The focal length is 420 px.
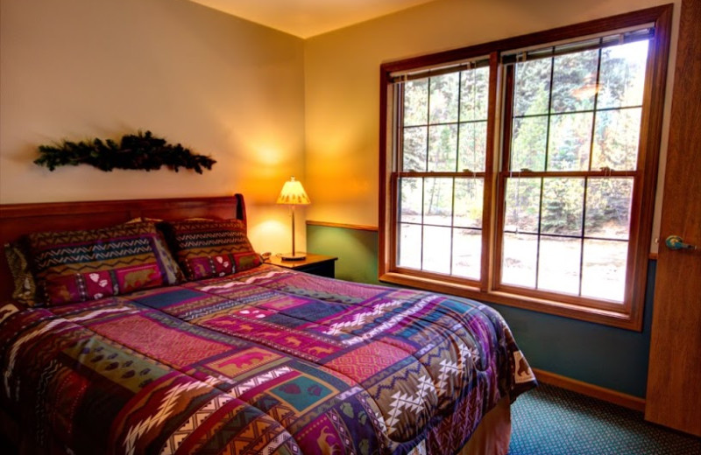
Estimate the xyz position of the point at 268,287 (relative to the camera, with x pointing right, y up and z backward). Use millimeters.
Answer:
(-462, -339, -2373)

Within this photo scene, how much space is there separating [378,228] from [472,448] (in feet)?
6.23

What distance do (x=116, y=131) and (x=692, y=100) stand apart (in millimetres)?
3208

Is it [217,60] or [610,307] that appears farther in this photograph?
[217,60]

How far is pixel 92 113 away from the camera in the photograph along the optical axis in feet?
8.34

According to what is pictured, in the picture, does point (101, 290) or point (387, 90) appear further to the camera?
point (387, 90)

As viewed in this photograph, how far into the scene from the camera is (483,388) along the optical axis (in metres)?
1.74

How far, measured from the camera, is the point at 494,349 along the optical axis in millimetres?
1883

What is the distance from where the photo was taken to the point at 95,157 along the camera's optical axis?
2.49 meters

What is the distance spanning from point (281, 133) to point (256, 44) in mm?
732

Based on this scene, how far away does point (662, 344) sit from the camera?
2.21 meters

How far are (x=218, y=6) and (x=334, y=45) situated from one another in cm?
97

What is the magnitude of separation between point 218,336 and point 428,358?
80 centimetres

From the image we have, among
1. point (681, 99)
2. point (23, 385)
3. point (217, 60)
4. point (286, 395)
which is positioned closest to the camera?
point (286, 395)

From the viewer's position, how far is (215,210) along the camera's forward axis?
3.15 meters

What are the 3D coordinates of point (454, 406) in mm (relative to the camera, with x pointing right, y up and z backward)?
(381, -657, -1541)

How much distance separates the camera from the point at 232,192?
3344 millimetres

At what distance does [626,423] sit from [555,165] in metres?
1.50

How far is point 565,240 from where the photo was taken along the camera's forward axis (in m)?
2.62

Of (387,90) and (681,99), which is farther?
(387,90)

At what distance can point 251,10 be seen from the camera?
313 cm

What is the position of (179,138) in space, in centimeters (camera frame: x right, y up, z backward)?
(-121, 63, -297)

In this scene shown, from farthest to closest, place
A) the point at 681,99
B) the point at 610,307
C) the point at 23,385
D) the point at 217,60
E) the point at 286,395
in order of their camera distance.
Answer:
the point at 217,60 > the point at 610,307 > the point at 681,99 > the point at 23,385 > the point at 286,395
